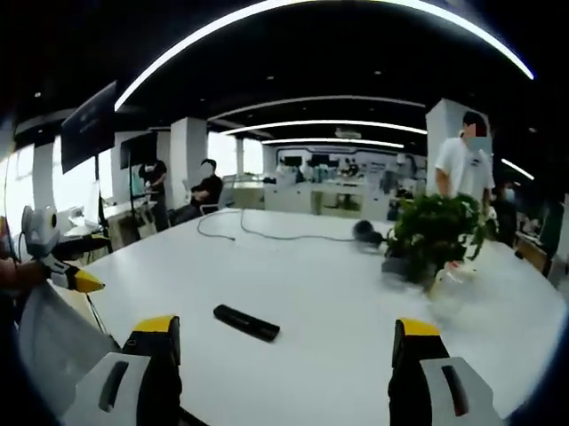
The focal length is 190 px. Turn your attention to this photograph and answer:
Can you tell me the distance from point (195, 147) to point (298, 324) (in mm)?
3467

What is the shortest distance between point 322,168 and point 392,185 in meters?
2.135

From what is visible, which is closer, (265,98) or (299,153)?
(265,98)

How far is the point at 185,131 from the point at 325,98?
2.472m

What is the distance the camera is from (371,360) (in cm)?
24.0

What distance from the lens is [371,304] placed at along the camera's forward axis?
38.2 cm

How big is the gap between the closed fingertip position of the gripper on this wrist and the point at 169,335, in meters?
0.090

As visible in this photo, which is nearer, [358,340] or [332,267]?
[358,340]

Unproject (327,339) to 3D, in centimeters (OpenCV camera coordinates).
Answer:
(8.2, 21.3, 30.2)

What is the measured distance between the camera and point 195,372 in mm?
215

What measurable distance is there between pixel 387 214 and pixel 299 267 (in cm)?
213.8

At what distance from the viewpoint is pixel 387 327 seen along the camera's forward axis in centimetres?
30.8

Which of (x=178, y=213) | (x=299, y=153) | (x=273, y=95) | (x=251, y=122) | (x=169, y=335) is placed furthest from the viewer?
(x=299, y=153)

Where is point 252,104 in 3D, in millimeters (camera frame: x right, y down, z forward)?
(-554, -2169, 2778)

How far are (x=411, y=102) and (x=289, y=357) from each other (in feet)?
11.375

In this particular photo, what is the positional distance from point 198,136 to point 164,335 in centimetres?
367.8

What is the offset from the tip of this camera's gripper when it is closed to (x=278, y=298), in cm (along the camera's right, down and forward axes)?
(-2.5, 11.6, 29.6)

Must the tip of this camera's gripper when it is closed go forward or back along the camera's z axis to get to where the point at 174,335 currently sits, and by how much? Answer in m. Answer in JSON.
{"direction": "back", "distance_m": 0.046}

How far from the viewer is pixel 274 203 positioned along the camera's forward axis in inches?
107.44

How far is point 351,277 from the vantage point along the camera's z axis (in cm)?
49.9

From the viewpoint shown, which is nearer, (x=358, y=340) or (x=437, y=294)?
(x=358, y=340)

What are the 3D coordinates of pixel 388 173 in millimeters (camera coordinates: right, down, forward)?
(1682, -857, 2601)

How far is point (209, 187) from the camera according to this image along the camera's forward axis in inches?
84.39

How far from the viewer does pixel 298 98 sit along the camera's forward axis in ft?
8.418

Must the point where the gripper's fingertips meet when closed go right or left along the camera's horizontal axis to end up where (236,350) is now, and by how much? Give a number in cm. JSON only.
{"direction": "left", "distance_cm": 9.6}

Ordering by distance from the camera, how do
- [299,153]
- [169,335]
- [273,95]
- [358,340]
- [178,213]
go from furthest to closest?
[299,153], [273,95], [178,213], [358,340], [169,335]

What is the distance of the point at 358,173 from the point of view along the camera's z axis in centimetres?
411.5
